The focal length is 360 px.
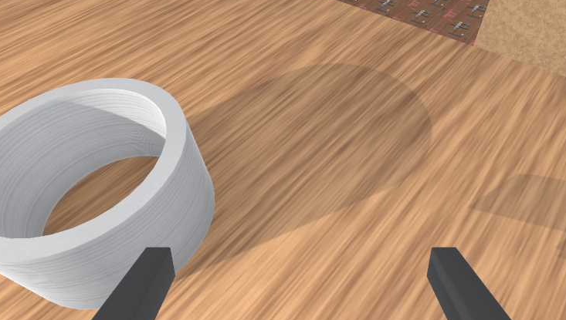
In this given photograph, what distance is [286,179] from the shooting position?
0.607ft

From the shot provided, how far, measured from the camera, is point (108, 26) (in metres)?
0.30

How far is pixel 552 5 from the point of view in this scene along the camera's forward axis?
121.1 cm

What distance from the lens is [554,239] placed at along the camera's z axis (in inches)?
5.93

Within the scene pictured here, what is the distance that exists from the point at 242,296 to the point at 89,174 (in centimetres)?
11.3

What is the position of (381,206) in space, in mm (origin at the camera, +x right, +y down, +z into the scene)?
(48, 22, 169)

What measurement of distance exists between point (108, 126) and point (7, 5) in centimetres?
26.1

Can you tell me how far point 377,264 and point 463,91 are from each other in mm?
129

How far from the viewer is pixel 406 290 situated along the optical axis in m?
0.14

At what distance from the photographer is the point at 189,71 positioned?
25.3 centimetres

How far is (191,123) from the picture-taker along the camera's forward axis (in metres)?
0.22

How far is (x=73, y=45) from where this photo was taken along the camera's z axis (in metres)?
0.29

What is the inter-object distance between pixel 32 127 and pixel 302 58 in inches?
6.41

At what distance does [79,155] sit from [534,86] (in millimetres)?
264

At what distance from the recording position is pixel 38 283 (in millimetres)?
129

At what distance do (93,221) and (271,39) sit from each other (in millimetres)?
194

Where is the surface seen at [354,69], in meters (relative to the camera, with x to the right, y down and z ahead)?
(0.048, -0.061, 0.239)

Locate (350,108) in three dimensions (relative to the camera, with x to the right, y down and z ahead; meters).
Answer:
(0.041, -0.031, 0.215)
